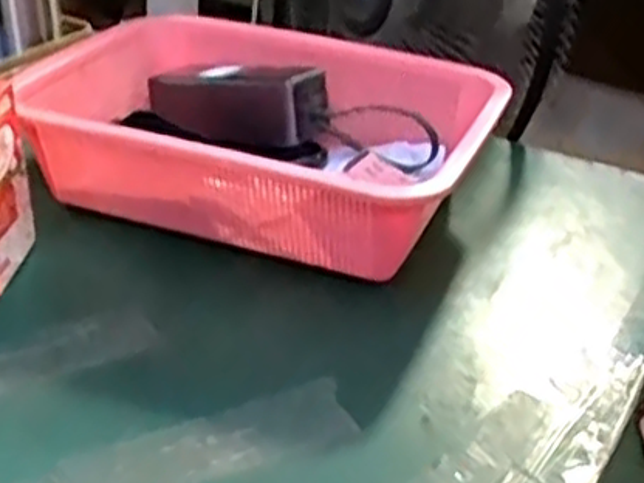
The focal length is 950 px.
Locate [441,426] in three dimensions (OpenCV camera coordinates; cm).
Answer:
(6.0, 9.3, 47.6)

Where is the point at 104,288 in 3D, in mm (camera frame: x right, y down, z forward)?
(-127, 27, 559)

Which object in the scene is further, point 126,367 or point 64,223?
point 64,223

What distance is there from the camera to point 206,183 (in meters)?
0.57

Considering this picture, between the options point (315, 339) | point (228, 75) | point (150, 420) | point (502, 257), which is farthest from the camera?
point (228, 75)

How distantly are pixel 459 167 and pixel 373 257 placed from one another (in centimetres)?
7.2

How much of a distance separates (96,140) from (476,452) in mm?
292

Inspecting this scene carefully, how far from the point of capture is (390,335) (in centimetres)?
53.9

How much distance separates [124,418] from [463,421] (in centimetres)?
16.8

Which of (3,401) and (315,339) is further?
(315,339)

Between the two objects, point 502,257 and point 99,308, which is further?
point 502,257

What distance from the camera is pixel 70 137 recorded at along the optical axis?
0.58 meters

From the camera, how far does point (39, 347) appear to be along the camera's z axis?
1.672ft

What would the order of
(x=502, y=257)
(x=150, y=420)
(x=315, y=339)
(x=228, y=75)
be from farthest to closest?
(x=228, y=75) → (x=502, y=257) → (x=315, y=339) → (x=150, y=420)

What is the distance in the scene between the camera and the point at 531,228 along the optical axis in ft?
2.07

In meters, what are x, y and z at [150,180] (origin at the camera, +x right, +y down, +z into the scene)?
(-0.104, -0.037, 0.583)

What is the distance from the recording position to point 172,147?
1.843 ft

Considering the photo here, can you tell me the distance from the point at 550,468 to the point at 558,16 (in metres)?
0.39

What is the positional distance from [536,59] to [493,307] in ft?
0.80

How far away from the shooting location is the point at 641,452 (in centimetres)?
144.3

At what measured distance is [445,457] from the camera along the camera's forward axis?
1.494 feet

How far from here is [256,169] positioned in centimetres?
54.4

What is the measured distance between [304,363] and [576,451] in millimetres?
148
